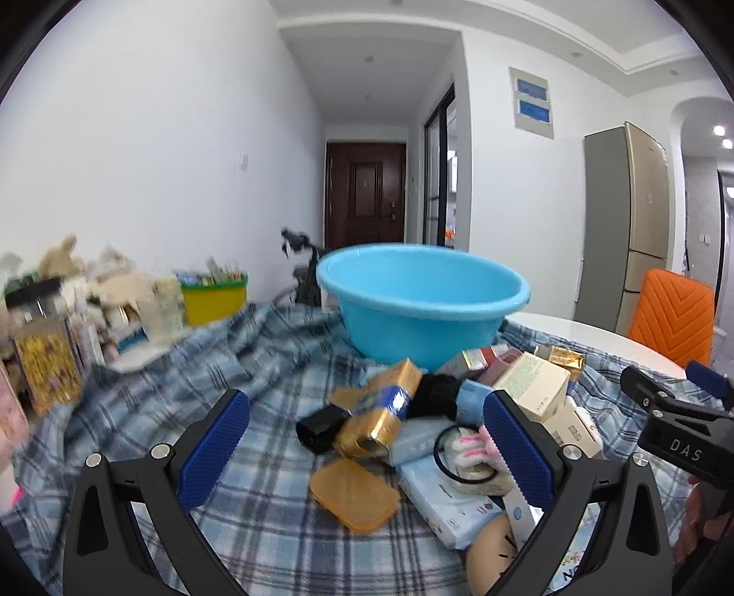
Camera-to-spot at 380,228 range?
Options: 4.15 m | 9.01 m | 1.91 m | 19.57 m
-> 4.15 m
How far into the scene is the spot at 328,459, counting from the camera?
Options: 0.21 m | 0.32 m
-> 0.21 m
Figure out the depth difference between the spot at 399,86 and the closer spot at 542,234
Options: 0.38 m | 0.73 m | 1.39 m | 2.66 m
-> 0.73 m
How much farther off is the spot at 556,339 than the spot at 457,376?
Options: 0.04 m | 0.09 m | 0.19 m
-> 0.19 m
For this image, determine the depth of the spot at 358,185.
Options: 3.94 m | 13.57 m | 7.31 m
-> 3.94 m
